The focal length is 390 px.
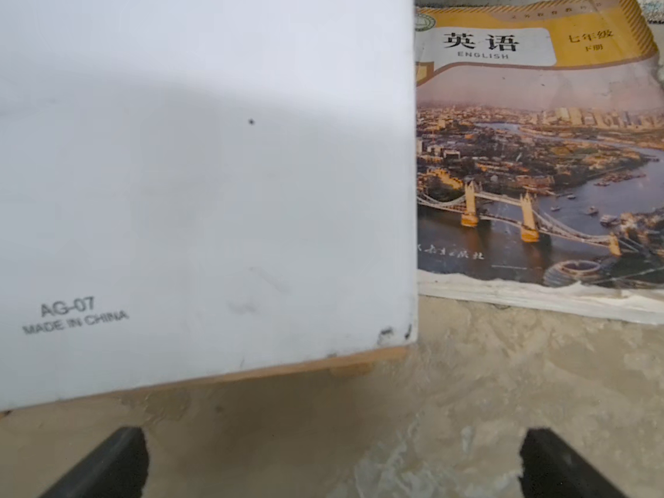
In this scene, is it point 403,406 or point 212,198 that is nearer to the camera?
point 212,198

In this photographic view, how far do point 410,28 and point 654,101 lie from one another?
0.227 m

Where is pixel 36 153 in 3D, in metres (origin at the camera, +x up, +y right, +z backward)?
(0.018, -0.060, -0.080)

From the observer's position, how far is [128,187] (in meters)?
0.084

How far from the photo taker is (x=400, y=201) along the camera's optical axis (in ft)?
0.309

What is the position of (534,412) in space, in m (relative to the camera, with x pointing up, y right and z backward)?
(-0.060, 0.081, -0.160)

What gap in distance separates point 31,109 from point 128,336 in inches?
2.03

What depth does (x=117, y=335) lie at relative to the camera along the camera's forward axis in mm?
98

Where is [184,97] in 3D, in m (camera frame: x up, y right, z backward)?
(0.029, -0.030, -0.079)

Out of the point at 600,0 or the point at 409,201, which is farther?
the point at 600,0

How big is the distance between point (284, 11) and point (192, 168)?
0.116ft

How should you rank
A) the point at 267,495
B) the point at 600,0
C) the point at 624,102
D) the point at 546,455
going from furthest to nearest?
the point at 600,0
the point at 624,102
the point at 267,495
the point at 546,455

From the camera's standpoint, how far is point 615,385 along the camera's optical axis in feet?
0.536

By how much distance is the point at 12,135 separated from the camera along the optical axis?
0.078 metres

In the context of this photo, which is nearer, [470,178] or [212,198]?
[212,198]

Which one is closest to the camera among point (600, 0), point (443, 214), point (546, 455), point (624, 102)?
point (546, 455)

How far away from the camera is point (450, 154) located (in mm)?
218

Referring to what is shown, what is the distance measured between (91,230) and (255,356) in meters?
0.048

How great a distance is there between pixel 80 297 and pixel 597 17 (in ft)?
1.147

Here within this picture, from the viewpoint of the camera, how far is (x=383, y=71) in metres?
0.081

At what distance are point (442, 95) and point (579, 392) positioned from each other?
6.64 inches

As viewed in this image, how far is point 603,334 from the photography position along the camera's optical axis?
174 mm

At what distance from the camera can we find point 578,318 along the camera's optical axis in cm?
17.8
